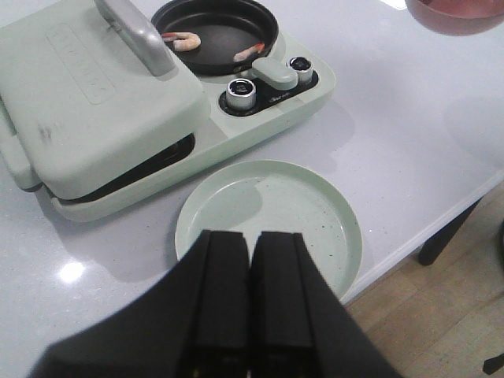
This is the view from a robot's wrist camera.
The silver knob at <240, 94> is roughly 32 millimetres across.
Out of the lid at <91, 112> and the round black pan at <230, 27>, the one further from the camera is the round black pan.
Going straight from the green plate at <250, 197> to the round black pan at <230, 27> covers 262 millimetres.
